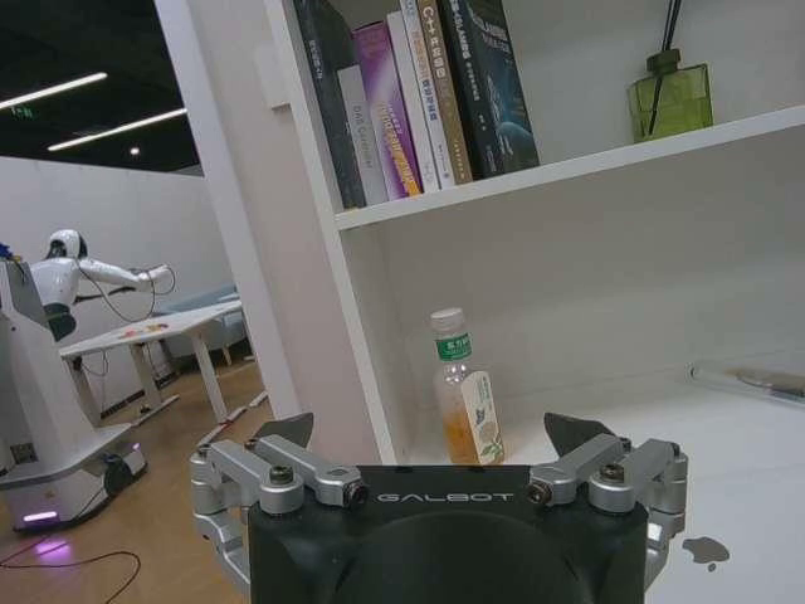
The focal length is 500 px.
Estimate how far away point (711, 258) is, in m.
0.72
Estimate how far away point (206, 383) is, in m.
3.13
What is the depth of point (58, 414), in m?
2.32
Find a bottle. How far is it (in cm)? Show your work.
Position in the image: (471, 427)
Edge pixels: (435, 393), (490, 382)
Span in the image = √((490 − 435)² + (393 − 382)²) = 56 px
True span ≈ 6.6 cm
Distance = focal length × true span ÷ span in the image = 500 × 6.6 ÷ 56 = 58.9 cm
